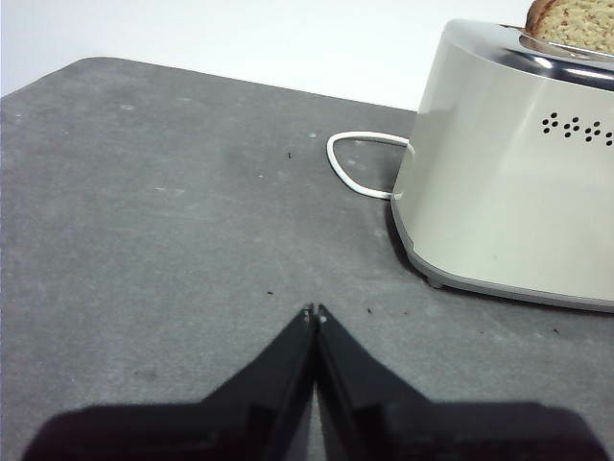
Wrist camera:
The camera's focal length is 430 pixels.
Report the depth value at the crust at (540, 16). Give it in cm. 32.7
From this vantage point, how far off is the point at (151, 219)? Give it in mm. 368
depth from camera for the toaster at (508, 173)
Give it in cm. 28.0
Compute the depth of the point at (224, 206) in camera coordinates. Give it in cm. 40.4
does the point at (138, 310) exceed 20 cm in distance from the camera Yes
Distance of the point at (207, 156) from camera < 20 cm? No
